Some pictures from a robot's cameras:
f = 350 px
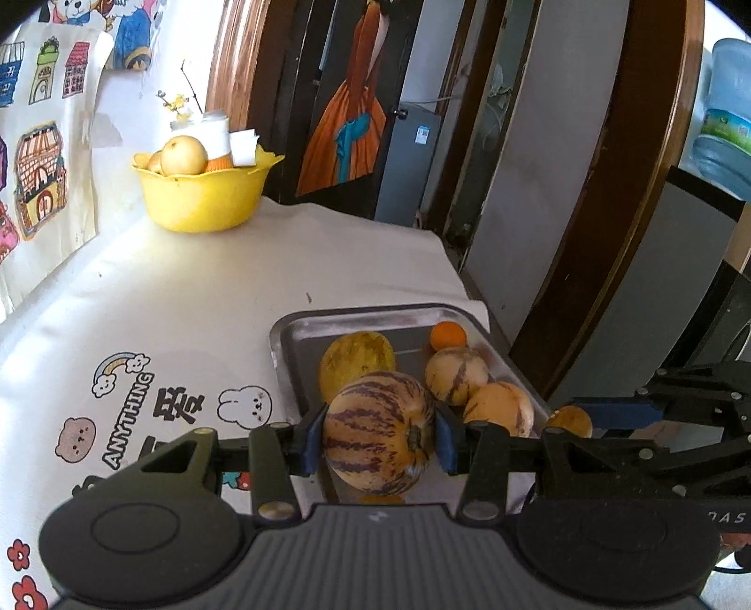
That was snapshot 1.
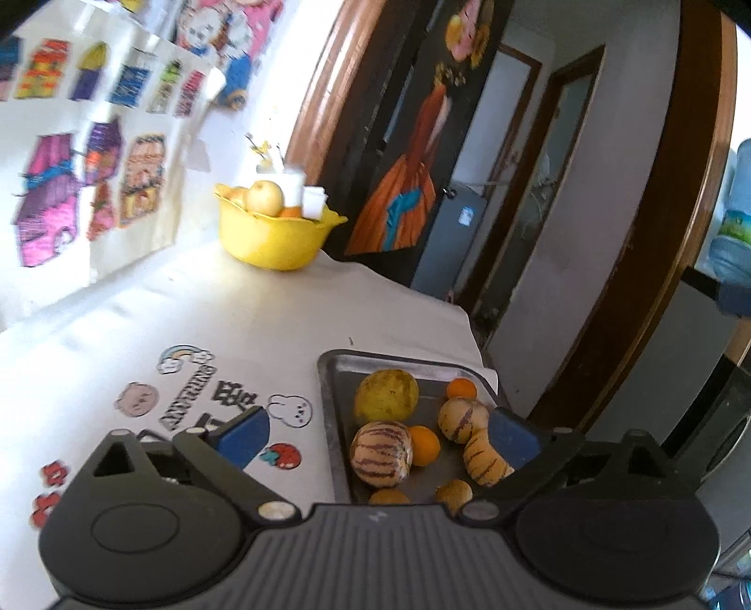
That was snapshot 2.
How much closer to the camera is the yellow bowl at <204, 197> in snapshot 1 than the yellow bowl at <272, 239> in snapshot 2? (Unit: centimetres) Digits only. 10.6
